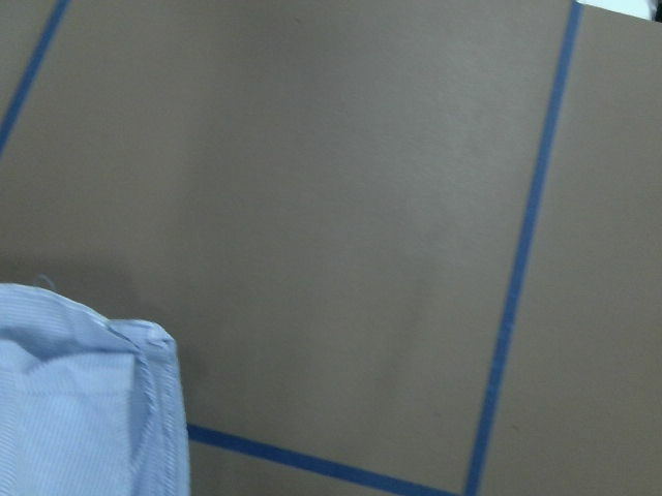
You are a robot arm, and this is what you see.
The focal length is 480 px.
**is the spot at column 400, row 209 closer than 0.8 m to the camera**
yes

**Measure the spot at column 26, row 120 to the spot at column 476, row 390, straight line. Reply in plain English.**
0.383 m or so.

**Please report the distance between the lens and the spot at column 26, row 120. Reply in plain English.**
Around 0.357 m.

